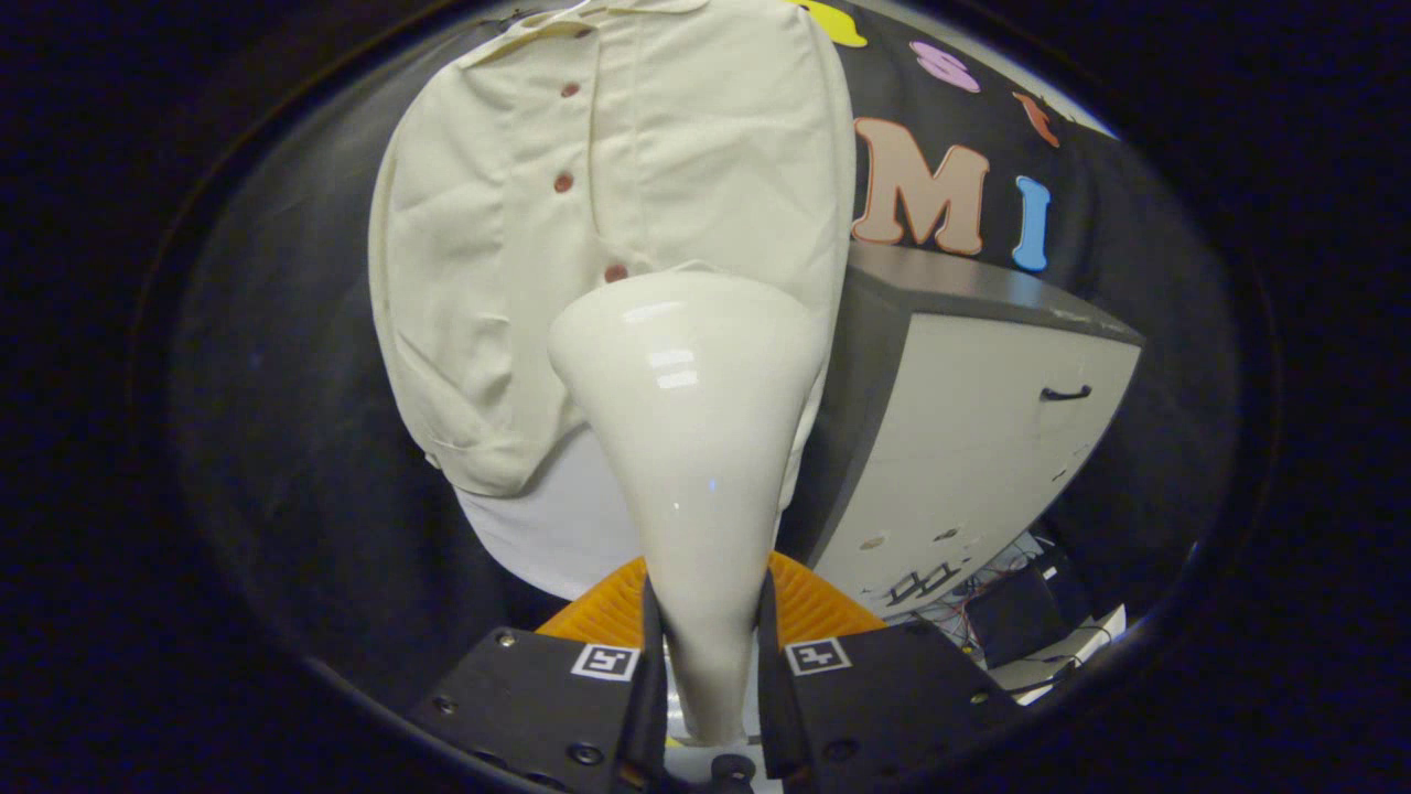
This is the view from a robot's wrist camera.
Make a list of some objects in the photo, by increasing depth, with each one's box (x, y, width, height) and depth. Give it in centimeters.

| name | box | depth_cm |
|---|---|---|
| white cabinet | [814, 313, 326, 303] | 25.6 |
| orange letter | [852, 117, 137, 138] | 42.8 |

